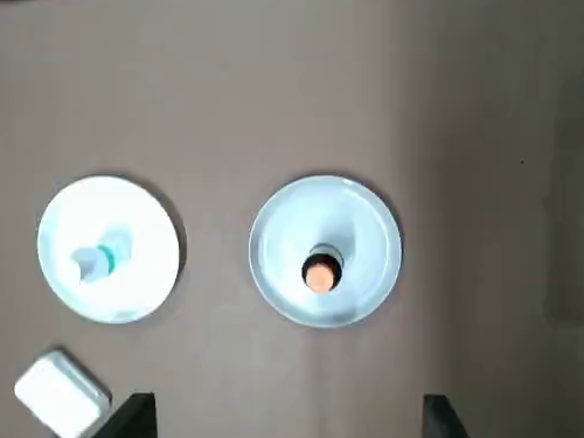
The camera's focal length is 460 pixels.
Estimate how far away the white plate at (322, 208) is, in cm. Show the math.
Real span ≈ 18.4 cm
Edges: (271, 197), (379, 305)
Span in pixels = √((379 − 271)² + (305 − 197)²) = 153 px
Depth = focal length × real span ÷ span in pixels = 460 × 18.4 ÷ 153 = 55.3 cm
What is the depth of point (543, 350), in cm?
56.9
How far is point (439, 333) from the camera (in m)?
0.574
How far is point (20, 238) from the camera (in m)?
0.588
